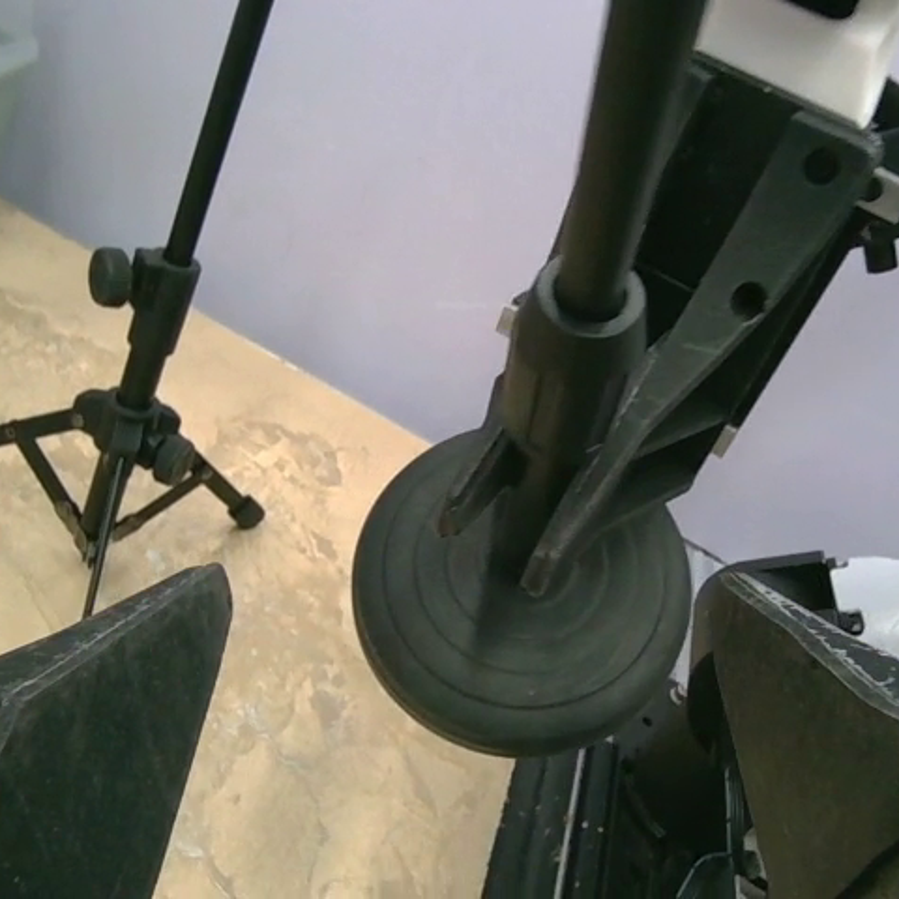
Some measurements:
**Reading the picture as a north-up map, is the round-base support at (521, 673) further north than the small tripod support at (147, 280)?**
no

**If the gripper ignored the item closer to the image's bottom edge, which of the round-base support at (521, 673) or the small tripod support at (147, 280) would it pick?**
the small tripod support

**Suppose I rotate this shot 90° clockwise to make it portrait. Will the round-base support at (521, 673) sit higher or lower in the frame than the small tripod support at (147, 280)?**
lower

